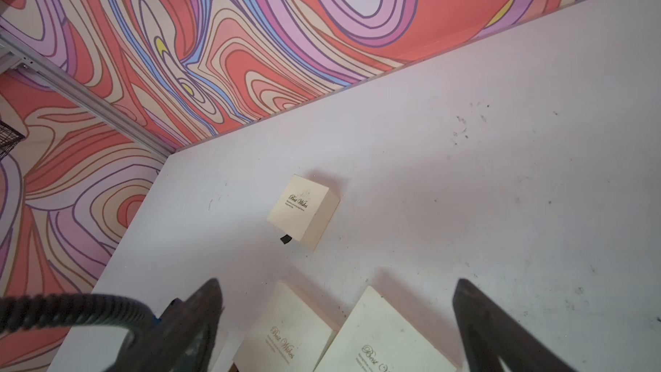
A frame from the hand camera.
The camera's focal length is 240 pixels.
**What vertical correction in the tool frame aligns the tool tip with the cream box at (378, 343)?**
Looks like 154 mm down.

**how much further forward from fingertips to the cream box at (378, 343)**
63 mm forward.

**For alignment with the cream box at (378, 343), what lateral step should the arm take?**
37 mm right to line up with the cream box at (378, 343).

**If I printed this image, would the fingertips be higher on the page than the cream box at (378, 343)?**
Yes.

